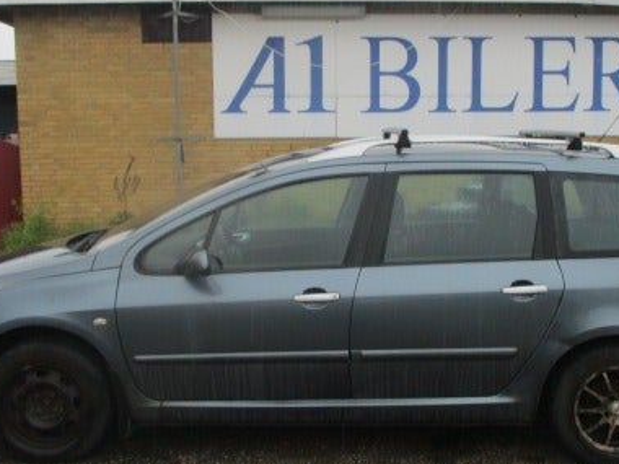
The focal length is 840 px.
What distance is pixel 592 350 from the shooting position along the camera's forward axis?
406 centimetres

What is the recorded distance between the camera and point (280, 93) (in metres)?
10.1

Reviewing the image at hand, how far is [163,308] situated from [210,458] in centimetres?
83

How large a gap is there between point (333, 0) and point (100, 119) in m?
3.12

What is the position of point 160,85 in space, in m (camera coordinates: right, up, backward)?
(-1.79, 1.76, -10.02)

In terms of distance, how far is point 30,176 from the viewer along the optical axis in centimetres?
1013

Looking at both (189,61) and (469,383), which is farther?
(189,61)

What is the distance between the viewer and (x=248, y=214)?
4153 mm

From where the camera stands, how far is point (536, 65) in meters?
10.2

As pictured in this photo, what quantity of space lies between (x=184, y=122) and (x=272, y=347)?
6.51 m

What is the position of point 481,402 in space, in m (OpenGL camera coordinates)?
(0.83, -0.83, -4.07)

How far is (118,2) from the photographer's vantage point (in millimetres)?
9648

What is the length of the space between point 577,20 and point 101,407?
8.16 m

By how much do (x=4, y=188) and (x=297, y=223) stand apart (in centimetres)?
751

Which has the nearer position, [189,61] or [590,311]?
[590,311]

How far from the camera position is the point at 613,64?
10.2 metres

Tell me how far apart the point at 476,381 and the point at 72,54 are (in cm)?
748

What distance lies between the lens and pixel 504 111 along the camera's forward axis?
10255mm

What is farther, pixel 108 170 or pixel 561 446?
pixel 108 170

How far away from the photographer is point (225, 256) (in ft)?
13.4

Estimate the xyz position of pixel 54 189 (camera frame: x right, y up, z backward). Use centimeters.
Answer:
(-309, 51, -1013)
